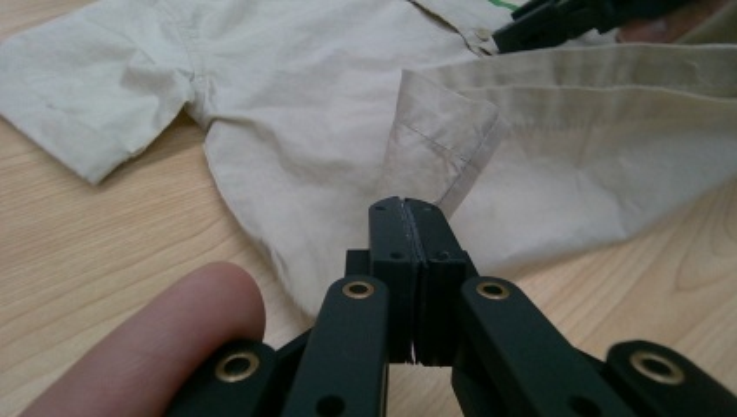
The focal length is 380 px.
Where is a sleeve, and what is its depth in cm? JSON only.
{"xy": [98, 73], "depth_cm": 20.5}
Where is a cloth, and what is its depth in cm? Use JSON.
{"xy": [558, 143], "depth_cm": 18.5}
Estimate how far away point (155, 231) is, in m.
0.153
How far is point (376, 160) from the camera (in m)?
0.178
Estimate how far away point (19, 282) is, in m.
0.137
